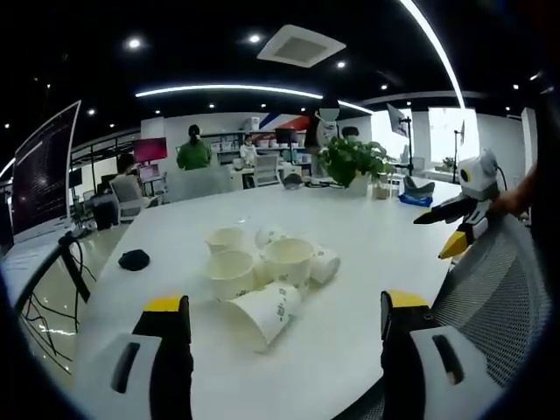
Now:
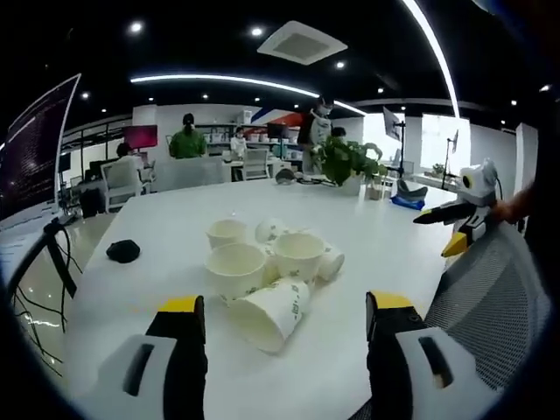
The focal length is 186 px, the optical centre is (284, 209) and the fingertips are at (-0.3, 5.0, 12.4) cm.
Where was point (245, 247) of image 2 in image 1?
[235, 253]
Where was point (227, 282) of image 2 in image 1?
[219, 285]
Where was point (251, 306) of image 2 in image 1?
[238, 308]
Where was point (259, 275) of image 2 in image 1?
[249, 279]
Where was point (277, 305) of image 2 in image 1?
[262, 308]
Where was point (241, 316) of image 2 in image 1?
[231, 316]
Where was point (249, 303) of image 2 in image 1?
[236, 305]
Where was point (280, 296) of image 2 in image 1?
[266, 299]
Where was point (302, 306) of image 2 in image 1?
[289, 309]
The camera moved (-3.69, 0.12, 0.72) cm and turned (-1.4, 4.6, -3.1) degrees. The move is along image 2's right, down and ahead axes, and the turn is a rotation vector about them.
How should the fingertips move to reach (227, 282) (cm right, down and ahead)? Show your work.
In image 1: (219, 285)
Lens distortion: too large to triangulate
Depth by eye ~ 19.0 cm
Right of the camera ~ -6.4 cm
Down from the camera ~ 8.1 cm
Offset = (right, down, depth) - fingertips = (-6.4, 8.1, 19.0) - (-0.3, 5.0, 12.4) = (-6.1, 3.1, 6.6) cm
Between the fingers? no
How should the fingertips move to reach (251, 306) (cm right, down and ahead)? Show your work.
In image 1: (238, 308)
Lens distortion: too large to triangulate
Depth by eye ~ 17.5 cm
Right of the camera ~ -3.5 cm
Down from the camera ~ 10.2 cm
Offset = (right, down, depth) - fingertips = (-3.5, 10.2, 17.5) - (-0.3, 5.0, 12.4) = (-3.2, 5.2, 5.1) cm
Between the fingers? no
